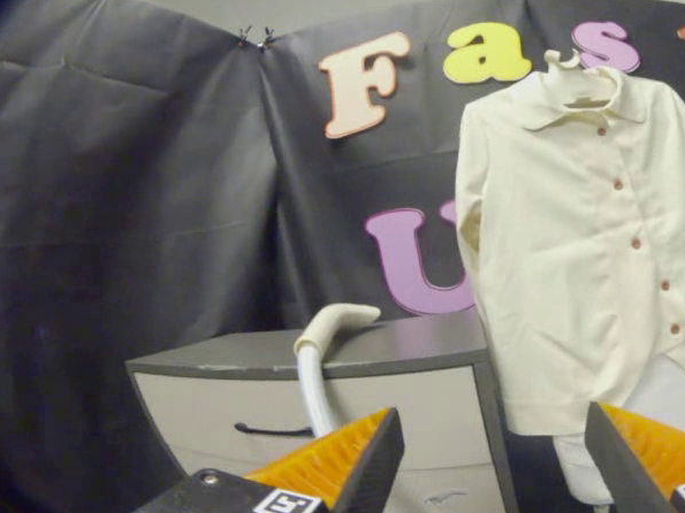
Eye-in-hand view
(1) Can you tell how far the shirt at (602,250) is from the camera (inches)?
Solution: 17
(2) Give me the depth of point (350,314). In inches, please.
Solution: 21
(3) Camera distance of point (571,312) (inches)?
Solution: 17
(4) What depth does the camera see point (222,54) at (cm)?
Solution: 101
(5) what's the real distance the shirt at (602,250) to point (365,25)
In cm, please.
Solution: 103
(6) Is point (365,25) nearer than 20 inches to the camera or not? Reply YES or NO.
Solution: NO.
